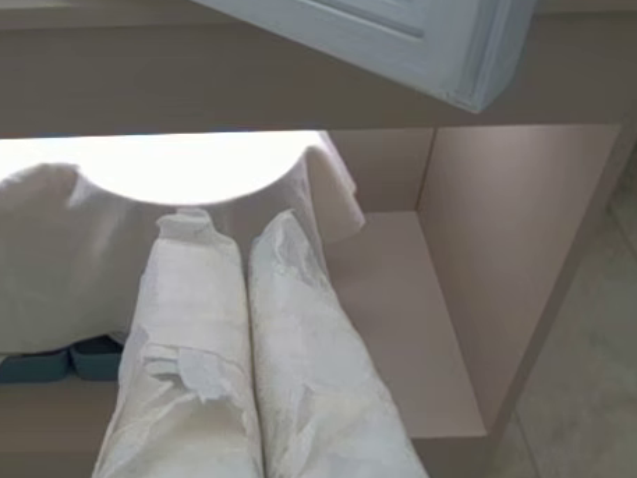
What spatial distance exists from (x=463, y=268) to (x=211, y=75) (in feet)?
1.663

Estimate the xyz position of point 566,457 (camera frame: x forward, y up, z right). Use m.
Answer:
(1.430, -0.335, 0.369)

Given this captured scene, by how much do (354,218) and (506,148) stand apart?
159 mm

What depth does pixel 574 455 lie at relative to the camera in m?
1.433

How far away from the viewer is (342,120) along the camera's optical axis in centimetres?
64.9

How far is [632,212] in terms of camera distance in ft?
5.954

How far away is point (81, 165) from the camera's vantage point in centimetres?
80.6

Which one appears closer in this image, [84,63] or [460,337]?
[84,63]

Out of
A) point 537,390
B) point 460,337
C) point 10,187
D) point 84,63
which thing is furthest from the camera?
point 537,390

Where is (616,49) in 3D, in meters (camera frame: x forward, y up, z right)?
(0.643, 0.121, 0.189)

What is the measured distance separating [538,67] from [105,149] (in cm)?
38.2

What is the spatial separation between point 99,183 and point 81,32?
0.843 feet

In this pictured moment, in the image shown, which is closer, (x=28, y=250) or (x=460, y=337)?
(x=28, y=250)

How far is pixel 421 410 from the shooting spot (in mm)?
973

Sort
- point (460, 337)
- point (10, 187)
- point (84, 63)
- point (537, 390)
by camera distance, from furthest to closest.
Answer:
1. point (537, 390)
2. point (460, 337)
3. point (10, 187)
4. point (84, 63)

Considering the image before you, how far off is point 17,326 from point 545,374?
942 millimetres

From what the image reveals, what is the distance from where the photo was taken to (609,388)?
153.2cm

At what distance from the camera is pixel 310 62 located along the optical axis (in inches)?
23.75

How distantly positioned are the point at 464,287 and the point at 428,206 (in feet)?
0.518

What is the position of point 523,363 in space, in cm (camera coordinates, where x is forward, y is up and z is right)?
(87.2, -11.6, 18.4)

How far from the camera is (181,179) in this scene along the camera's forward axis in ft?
2.672

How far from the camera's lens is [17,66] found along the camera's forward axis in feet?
1.864

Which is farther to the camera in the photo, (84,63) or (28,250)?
(28,250)
